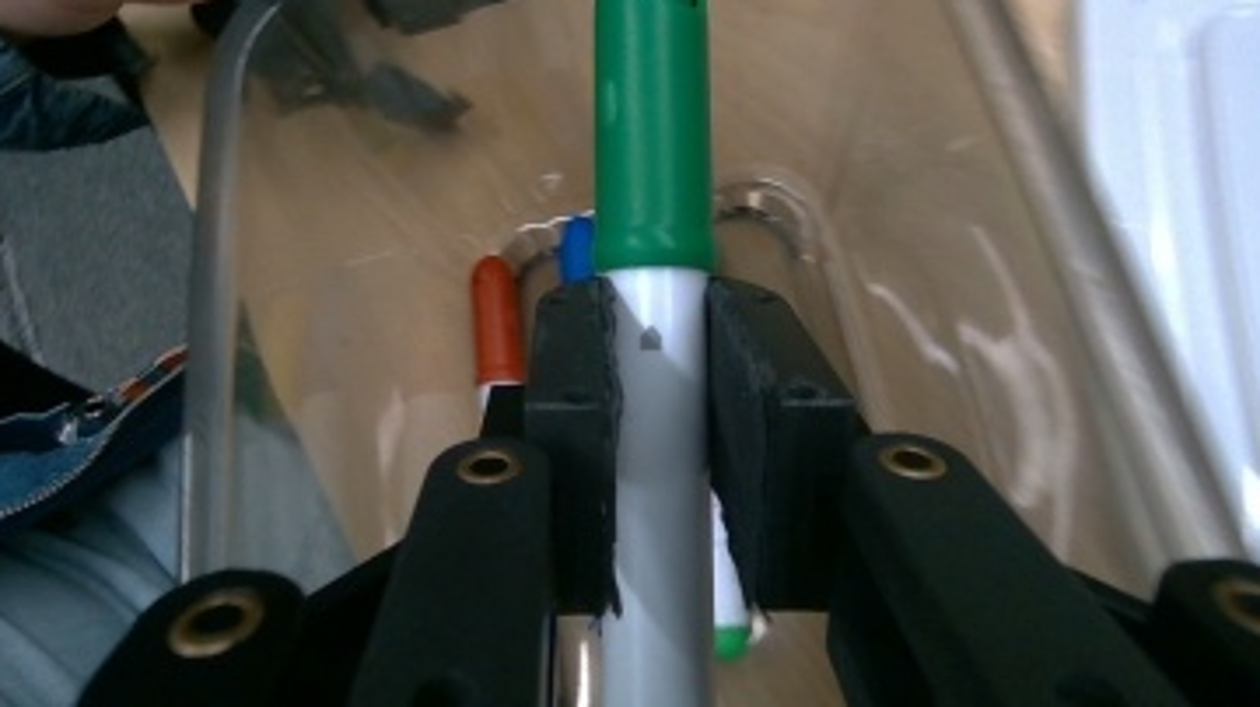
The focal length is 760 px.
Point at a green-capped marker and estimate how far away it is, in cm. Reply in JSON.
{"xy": [652, 131], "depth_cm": 10.7}
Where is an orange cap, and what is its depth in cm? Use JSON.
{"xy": [498, 320], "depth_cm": 25.9}
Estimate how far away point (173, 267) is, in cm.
106.2
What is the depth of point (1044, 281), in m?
0.129
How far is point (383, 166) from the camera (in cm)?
23.5
